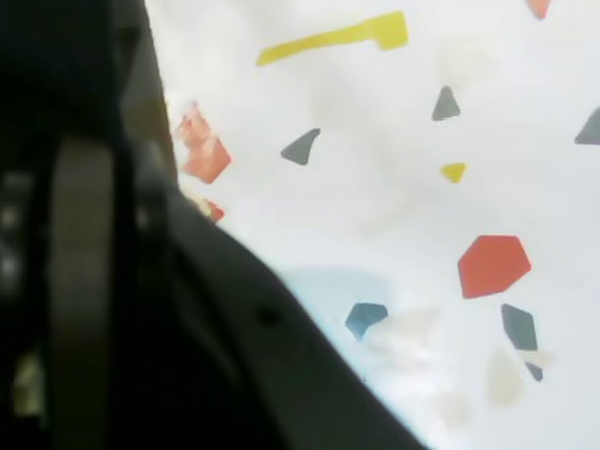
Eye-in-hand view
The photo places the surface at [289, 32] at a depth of 158 millimeters.
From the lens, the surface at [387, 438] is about 72 millimeters away.
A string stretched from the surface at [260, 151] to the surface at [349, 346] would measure 45 millimeters.
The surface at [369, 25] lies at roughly 160 millimeters from the camera.
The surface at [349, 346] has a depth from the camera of 163 millimeters.
